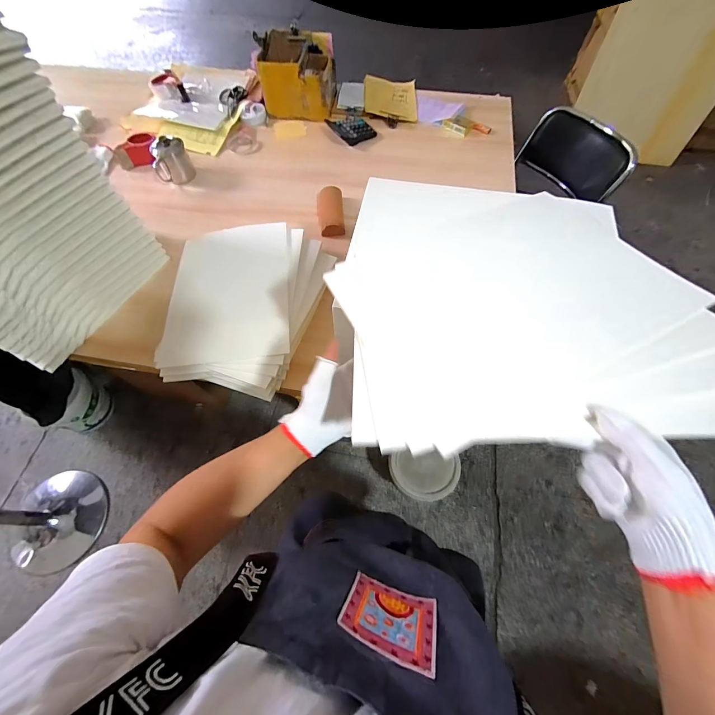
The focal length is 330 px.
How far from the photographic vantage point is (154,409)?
1.49 m

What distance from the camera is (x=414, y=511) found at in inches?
54.08

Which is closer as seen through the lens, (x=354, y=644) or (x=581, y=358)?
(x=354, y=644)

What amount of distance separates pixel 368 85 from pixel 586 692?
2.26 meters

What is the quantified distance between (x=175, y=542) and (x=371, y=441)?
9.28 inches

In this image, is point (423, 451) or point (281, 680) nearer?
point (281, 680)

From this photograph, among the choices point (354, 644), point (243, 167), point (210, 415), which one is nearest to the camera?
point (354, 644)

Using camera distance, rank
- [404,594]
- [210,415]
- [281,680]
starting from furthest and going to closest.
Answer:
[210,415] → [404,594] → [281,680]

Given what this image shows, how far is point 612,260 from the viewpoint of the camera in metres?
0.42

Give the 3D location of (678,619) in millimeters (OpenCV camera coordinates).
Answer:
(258, 210, 264)

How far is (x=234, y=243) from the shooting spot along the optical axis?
812mm

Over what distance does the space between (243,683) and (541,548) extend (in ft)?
4.88

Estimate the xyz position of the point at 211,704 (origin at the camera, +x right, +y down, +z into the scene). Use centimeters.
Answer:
(-7.7, 18.4, 17.4)

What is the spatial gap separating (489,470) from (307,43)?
1.75 m

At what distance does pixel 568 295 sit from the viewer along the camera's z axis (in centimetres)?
41.1

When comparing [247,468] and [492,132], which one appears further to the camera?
[492,132]

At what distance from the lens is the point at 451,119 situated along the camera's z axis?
1110mm

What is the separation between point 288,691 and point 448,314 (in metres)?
0.38

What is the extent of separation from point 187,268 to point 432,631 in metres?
0.81

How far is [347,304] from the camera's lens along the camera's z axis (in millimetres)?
410

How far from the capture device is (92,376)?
4.593 ft

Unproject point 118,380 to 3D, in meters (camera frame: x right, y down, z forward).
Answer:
(-1.075, 0.102, 1.481)

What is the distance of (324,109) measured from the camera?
1.13 metres
